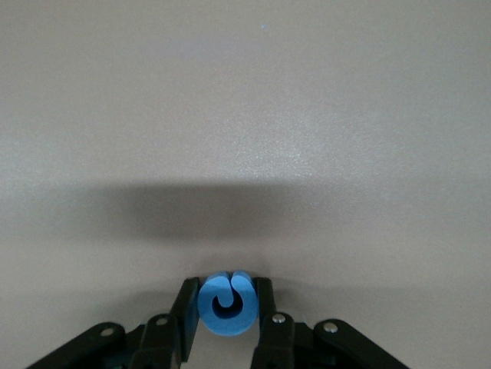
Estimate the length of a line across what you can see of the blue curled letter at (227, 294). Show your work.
True size ≈ 3.1 cm
Opposite edges: (226, 272), (229, 335)
Size in pixels = √((229 - 226)² + (335 - 272)²) = 63 px
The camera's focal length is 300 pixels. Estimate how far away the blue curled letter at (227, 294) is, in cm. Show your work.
Depth = focal length × true size / size in pixels = 300 × 3.1 / 63 = 14.8 cm
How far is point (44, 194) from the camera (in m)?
0.16
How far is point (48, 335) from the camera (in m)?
0.16
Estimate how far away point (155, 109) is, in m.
0.16
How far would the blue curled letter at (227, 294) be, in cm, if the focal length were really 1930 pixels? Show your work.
Depth = focal length × true size / size in pixels = 1930 × 3.1 / 63 = 95.0 cm
